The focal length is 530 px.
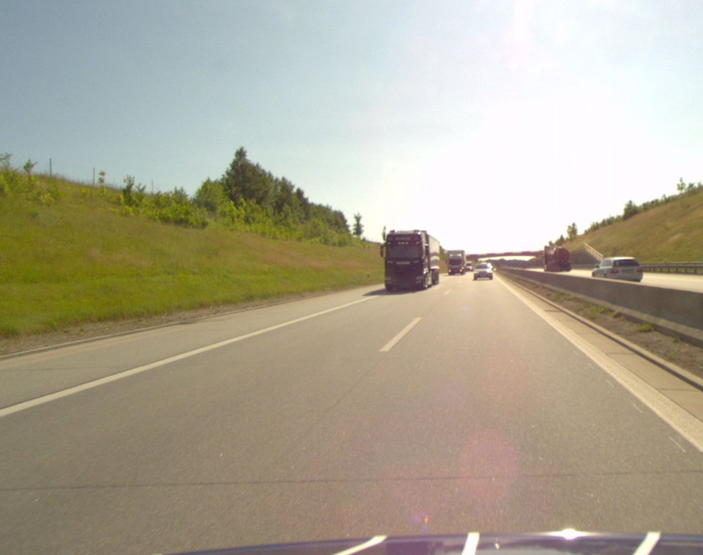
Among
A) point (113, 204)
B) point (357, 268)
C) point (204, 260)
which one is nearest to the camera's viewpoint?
point (204, 260)

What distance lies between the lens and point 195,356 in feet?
37.9

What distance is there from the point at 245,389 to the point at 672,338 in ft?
23.7

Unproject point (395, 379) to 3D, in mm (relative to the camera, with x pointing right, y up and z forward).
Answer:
(746, -1483, 7841)

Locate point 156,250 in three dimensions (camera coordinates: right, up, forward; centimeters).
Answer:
(-903, 134, 2936)

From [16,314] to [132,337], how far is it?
2.72 metres

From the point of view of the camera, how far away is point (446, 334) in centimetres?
1228

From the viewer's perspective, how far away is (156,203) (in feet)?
147

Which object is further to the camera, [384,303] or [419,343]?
[384,303]

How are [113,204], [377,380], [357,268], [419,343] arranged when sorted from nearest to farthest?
1. [377,380]
2. [419,343]
3. [113,204]
4. [357,268]

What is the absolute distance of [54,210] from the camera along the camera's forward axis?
2907cm

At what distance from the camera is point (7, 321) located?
48.6ft

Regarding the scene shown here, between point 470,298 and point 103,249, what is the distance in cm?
1576

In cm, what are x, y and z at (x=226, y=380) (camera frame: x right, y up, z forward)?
(-175, -157, 888)

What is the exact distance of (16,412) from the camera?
782cm

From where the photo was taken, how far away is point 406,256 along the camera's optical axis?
32.4 m

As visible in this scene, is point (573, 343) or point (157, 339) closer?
point (573, 343)

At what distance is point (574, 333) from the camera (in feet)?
36.6

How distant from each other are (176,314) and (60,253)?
15.7ft

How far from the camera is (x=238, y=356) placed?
11.0 metres

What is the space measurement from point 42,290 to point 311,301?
12.0 meters

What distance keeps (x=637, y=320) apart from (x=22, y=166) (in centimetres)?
3234
